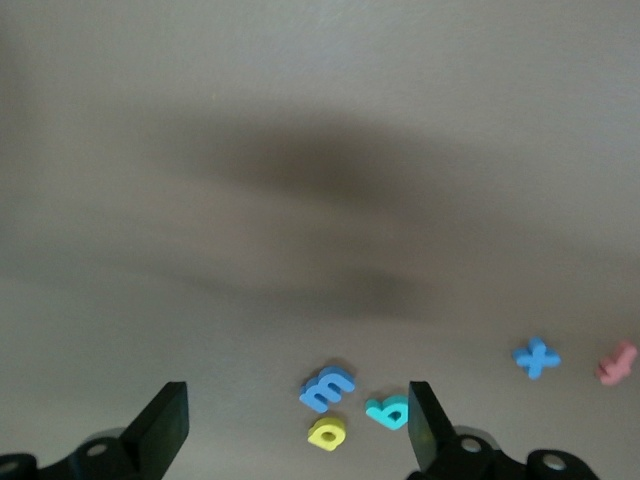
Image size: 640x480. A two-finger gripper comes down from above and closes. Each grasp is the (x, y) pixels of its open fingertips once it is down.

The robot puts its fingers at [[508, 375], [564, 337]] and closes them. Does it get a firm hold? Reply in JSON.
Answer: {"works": true}

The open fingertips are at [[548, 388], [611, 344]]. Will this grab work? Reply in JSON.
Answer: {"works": false, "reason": "misses"}

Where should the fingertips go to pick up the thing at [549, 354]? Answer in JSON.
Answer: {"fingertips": [[506, 373], [564, 336]]}

